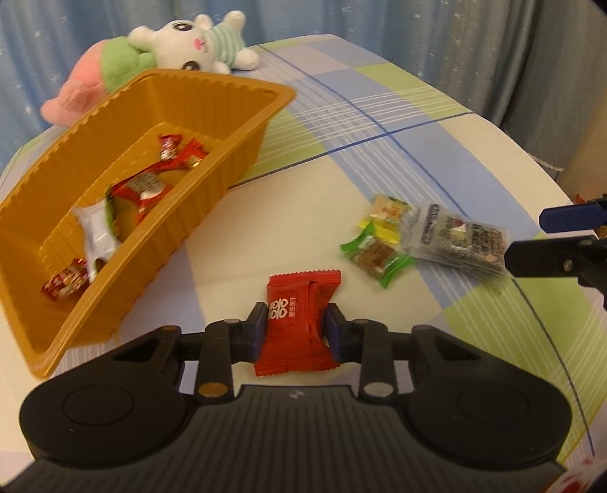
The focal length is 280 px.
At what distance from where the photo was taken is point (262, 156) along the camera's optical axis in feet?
0.857

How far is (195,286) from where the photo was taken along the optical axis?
189mm

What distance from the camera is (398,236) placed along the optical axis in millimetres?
193

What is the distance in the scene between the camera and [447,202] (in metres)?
0.219

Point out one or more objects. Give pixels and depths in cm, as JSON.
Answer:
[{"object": "table", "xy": [285, 228], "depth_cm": 21.4}, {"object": "red candy packet", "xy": [300, 300], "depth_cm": 14.9}, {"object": "orange tray", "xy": [213, 82], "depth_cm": 23.0}]

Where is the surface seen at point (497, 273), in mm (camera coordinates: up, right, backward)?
(-23, 141, -162)

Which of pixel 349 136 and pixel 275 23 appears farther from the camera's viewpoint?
pixel 275 23

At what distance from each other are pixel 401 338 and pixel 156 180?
20.8 cm

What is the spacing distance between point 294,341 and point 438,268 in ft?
0.387

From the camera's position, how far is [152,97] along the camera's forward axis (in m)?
0.273

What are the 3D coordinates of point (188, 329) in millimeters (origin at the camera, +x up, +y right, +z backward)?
(-59, -71, -171)

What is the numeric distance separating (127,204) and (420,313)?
0.838ft

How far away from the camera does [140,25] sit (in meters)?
0.361

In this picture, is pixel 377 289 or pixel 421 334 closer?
pixel 421 334

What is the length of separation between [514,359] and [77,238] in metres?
0.380

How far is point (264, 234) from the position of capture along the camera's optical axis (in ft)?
0.694

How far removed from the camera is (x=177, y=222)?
0.586 feet

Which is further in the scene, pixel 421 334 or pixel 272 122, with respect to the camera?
pixel 272 122
